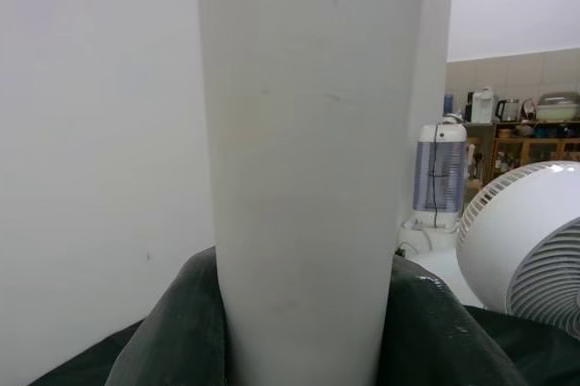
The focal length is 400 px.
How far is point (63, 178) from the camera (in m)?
0.50
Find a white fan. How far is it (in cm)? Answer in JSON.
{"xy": [518, 235], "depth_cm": 57.2}
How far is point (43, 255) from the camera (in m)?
0.49
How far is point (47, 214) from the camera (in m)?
0.49
